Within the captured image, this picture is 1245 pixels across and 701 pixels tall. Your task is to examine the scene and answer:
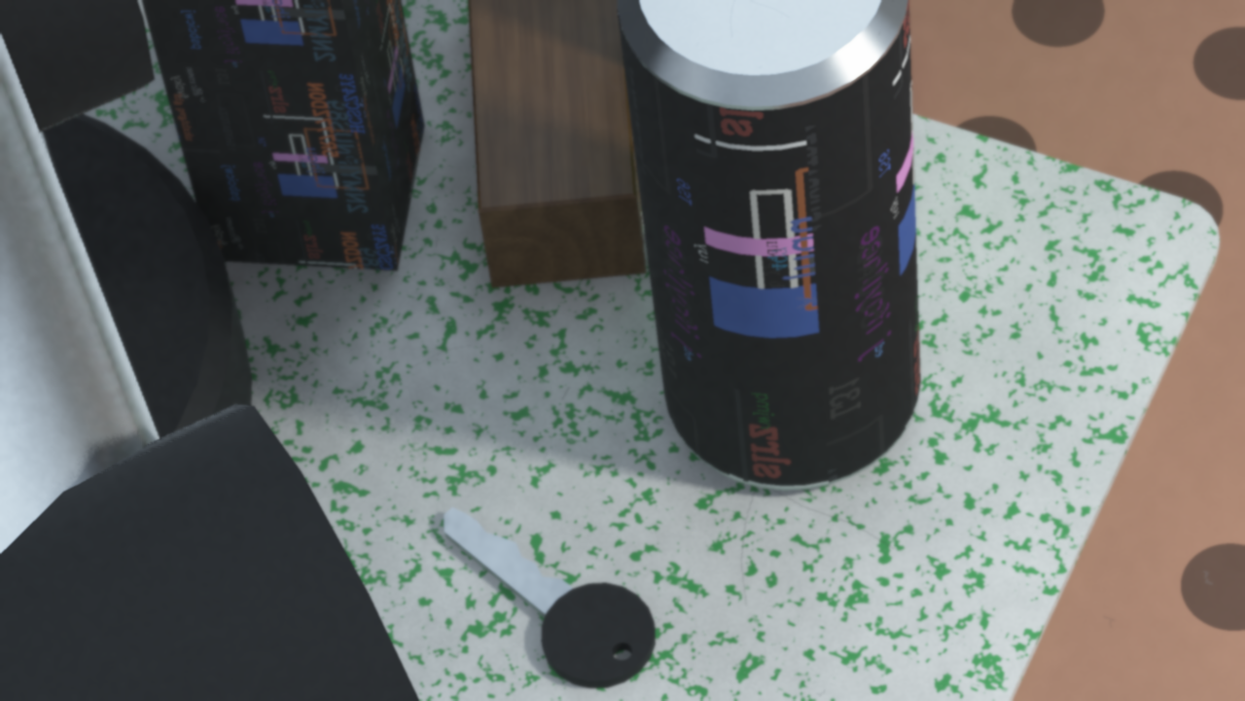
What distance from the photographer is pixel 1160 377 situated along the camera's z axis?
85.1 cm

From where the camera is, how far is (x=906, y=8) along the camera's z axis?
29.22 inches

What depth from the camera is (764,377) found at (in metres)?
0.803

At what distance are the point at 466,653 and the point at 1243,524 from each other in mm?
159

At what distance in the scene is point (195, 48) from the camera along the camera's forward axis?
0.822 metres

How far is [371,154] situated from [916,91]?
129 millimetres

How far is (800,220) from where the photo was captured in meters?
0.761

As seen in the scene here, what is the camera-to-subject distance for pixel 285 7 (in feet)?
2.651

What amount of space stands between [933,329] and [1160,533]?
0.067 meters

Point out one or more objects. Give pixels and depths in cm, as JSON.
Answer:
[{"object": "can", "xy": [779, 228], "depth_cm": 76.2}]

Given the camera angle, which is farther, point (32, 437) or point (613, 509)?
point (613, 509)

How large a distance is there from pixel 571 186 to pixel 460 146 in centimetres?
5.2

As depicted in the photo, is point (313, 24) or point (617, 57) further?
point (617, 57)

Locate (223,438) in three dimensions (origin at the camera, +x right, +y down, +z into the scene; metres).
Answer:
(-0.057, 0.013, 0.587)

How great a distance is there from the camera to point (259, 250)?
0.878 m

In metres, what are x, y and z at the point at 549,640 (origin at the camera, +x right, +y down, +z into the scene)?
(-0.015, 0.058, 0.821)

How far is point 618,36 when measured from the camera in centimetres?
87.5

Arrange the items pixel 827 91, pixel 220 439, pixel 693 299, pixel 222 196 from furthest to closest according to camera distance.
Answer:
pixel 222 196, pixel 693 299, pixel 827 91, pixel 220 439
